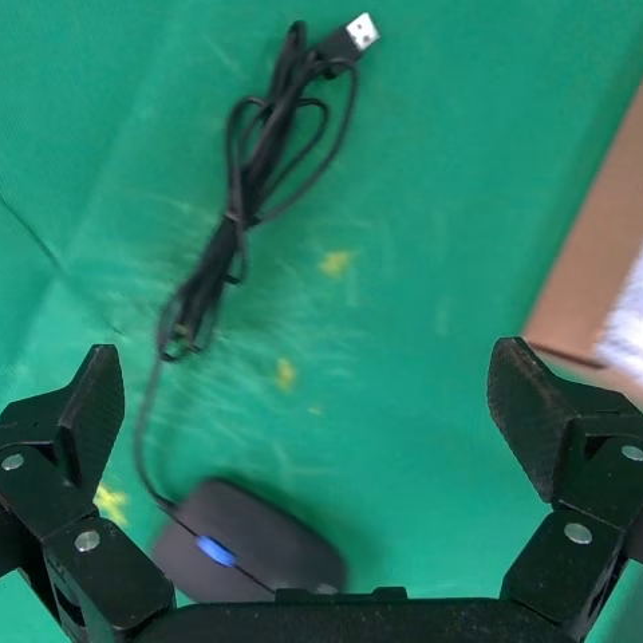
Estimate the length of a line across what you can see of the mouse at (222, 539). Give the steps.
True size ≈ 8.8 cm
Endpoints: (157, 539), (323, 539)
Size in the image = 323 − 157 = 166 px
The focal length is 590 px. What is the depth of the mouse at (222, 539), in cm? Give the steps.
Distance = focal length × true size / size in the image = 590 × 8.8 / 166 = 31.3 cm
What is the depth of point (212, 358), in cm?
27.1
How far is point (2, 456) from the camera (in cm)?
10.0
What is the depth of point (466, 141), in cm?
29.4
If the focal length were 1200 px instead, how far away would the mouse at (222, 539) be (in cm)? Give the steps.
Distance = focal length × true size / size in the image = 1200 × 8.8 / 166 = 63.6 cm
